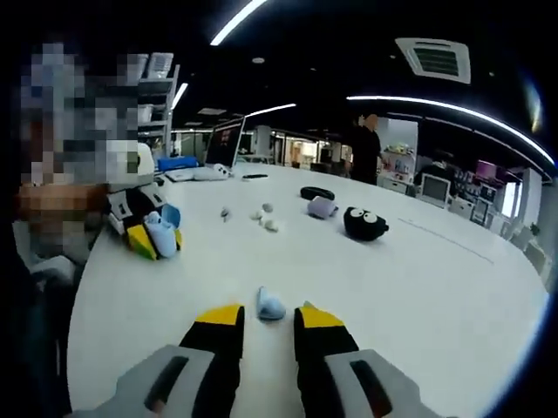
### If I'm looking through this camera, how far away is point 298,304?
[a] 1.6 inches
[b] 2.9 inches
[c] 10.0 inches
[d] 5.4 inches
d

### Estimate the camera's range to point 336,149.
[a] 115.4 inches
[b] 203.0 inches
b

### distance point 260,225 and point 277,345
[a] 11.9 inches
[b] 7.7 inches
b

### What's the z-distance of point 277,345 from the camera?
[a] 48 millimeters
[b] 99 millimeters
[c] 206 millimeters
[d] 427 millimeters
b

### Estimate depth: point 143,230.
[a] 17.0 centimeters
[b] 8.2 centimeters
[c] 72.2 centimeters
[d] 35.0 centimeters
a

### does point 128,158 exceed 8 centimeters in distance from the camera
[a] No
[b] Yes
b

